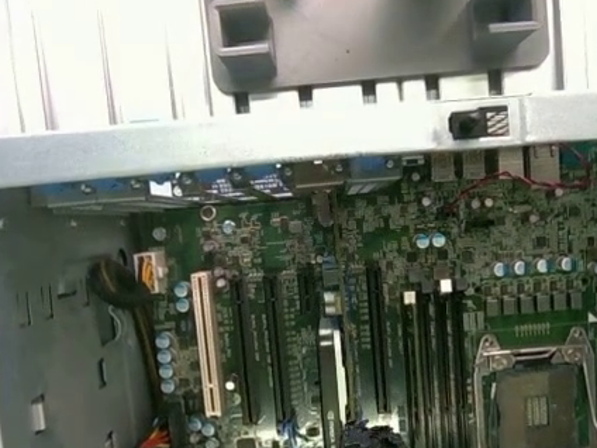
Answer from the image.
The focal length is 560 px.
Operator: Tell me the distance between the camera and the spot at pixel 279,226.
Robot: 33.7 cm
Operator: Which has more distance from the camera: the spot at pixel 233,321 or the spot at pixel 276,144?
Robot: The spot at pixel 233,321
Operator: Which is nearer to the camera, would you say: the spot at pixel 492,347 or the spot at pixel 334,126?
Robot: The spot at pixel 334,126
Operator: Depth to the spot at pixel 383,50, please.
Robot: 35.0 cm
Operator: What is the Euclidean distance between the spot at pixel 279,226 and the spot at pixel 233,321?
Robot: 6.5 cm
Operator: What distance is the spot at pixel 40,124 from the camera at?
Robot: 36.8 cm
Operator: Let me check the distance from the spot at pixel 40,124 to the spot at pixel 383,50.
Robot: 22.0 cm
